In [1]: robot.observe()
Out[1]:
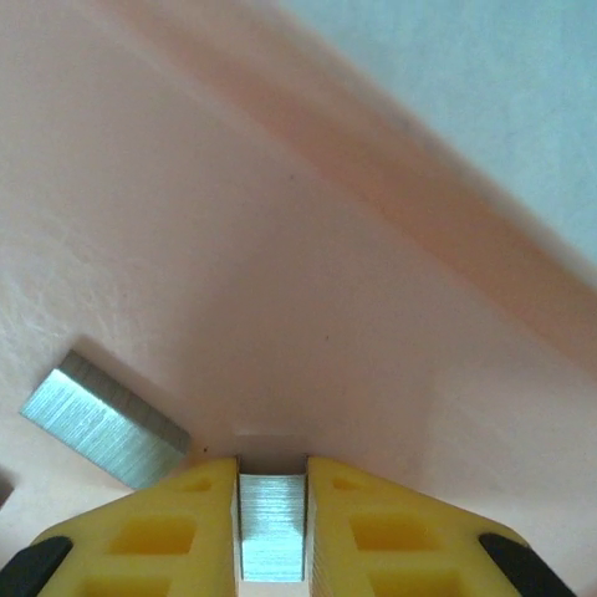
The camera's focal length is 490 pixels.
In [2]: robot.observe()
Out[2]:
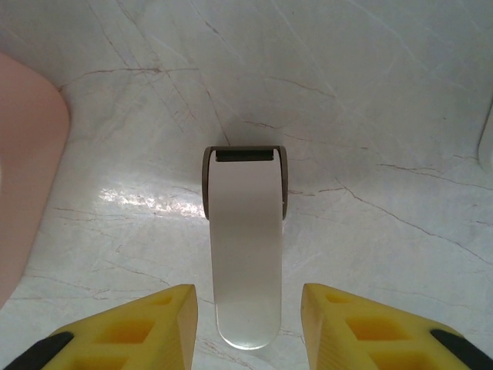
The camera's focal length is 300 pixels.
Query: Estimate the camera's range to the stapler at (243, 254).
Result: Approximately 93 mm
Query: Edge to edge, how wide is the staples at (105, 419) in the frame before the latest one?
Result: Approximately 14 mm
